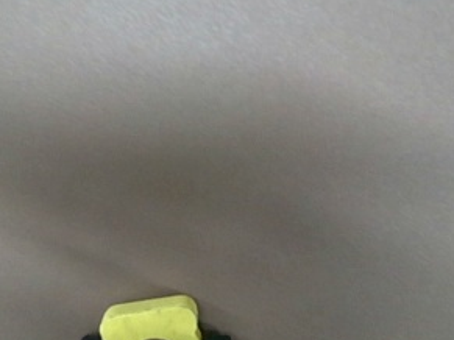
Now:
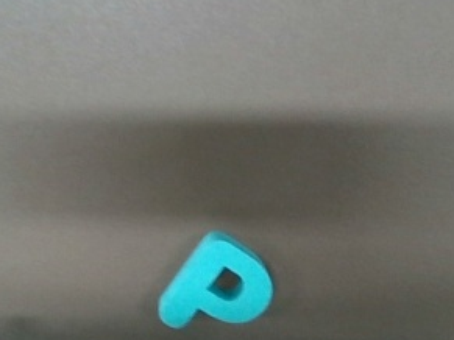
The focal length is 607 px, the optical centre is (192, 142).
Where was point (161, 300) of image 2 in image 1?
out of view
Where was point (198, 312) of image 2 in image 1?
out of view
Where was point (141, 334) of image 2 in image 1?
out of view
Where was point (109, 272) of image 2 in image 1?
out of view
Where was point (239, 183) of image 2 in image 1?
out of view
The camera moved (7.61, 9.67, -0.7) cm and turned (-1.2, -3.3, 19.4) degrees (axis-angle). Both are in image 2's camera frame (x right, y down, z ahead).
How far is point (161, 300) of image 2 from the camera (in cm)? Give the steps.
Same point in image 1: out of view, so can't triangulate
Depth by eye ≈ 17.7 cm
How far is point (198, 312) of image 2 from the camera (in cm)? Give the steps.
Same point in image 1: out of view, so can't triangulate
Depth by eye ≈ 18.5 cm
